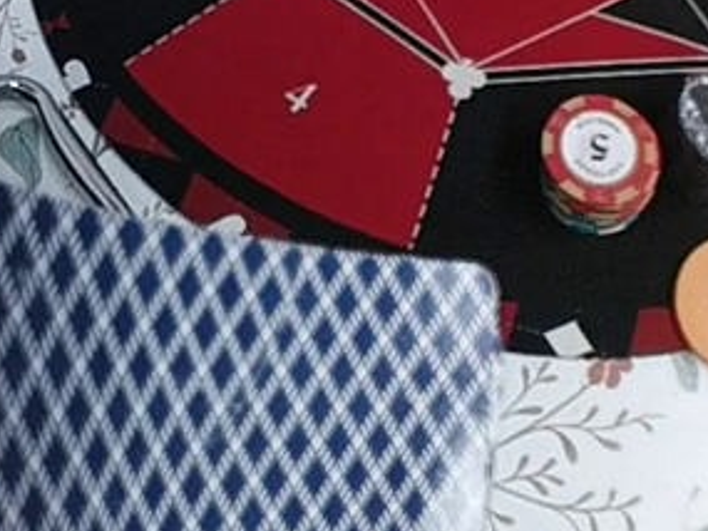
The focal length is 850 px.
* **the spot at pixel (594, 418) depth from viewpoint (millimetres):** 280
* **the spot at pixel (671, 192) depth estimate (millimetres):** 298
* **the spot at pixel (701, 316) vs the spot at pixel (125, 321) farther:** spot at pixel (701, 316)
* **measured depth of the spot at pixel (1, 294) (millimetres):** 54
* **the spot at pixel (676, 130) depth (from camera) (millimetres):** 276
* **the spot at pixel (264, 120) z-depth (millimetres):** 312
